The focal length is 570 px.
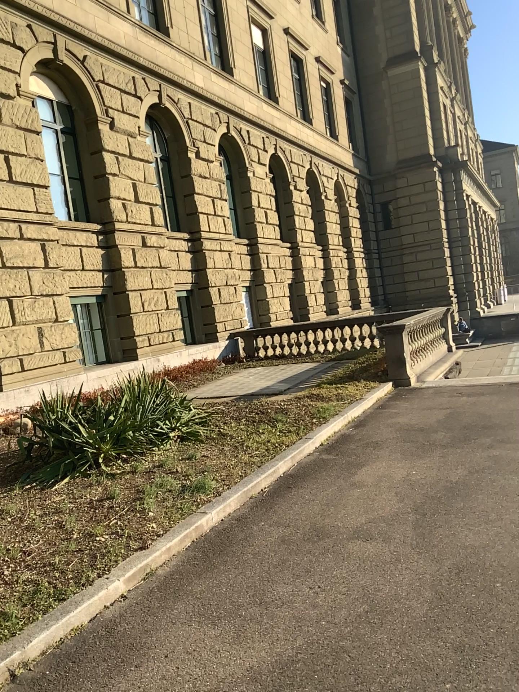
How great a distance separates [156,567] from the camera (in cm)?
361

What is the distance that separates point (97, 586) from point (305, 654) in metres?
1.41

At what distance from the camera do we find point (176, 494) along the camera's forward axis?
15.5ft

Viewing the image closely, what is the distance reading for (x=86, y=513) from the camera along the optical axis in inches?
173

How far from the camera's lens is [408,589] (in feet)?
9.89

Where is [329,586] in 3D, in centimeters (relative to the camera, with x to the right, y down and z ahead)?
(39, 136, 315)

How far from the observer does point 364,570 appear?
10.8 feet

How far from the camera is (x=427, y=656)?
245 centimetres

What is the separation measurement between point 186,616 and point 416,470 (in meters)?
2.60

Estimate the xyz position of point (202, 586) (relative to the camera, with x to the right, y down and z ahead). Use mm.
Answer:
(-322, 1438, 3322)

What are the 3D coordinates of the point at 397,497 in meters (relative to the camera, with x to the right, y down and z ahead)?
(1.06, 1.21, 4.38)

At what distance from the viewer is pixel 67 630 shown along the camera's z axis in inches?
117

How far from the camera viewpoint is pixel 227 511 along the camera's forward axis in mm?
4473

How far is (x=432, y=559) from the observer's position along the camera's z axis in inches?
130
